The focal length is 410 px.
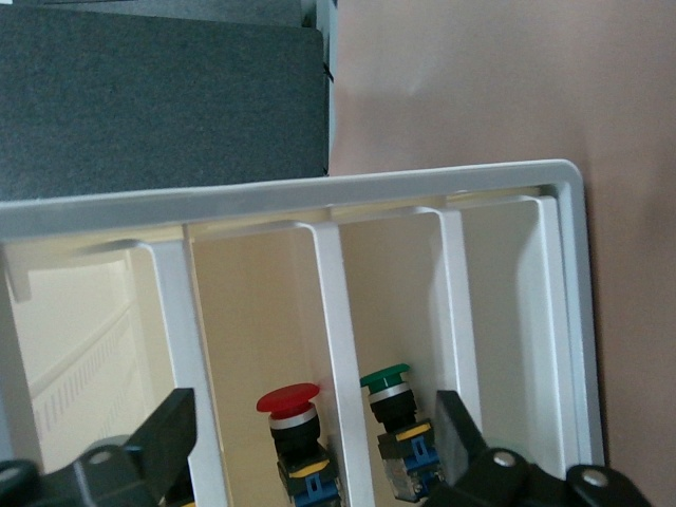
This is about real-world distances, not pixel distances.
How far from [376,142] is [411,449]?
13.55 inches

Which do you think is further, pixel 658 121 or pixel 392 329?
pixel 392 329

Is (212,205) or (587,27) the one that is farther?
(587,27)

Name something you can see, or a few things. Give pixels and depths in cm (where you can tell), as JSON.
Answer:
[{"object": "drawers", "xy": [86, 318]}, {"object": "green-capped button", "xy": [386, 379], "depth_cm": 26.7}, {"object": "red-capped button", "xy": [288, 407], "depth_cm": 23.4}]

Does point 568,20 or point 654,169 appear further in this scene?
point 568,20

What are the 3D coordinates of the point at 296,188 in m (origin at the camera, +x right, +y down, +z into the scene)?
(-0.019, -0.029, 0.169)

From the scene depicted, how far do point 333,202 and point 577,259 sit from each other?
0.488ft

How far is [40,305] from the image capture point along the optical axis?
182 mm

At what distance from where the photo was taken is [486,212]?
268 millimetres

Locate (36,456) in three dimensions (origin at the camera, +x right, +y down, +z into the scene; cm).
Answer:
(-11.5, 7.5, 15.4)

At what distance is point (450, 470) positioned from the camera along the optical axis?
0.128 m

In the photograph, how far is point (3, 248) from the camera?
0.149 meters

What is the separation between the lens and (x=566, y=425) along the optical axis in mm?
238

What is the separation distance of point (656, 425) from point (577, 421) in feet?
0.123

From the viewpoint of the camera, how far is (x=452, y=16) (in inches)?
12.81

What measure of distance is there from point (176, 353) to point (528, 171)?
192 mm

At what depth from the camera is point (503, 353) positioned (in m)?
0.274

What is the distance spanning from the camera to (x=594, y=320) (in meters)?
0.240
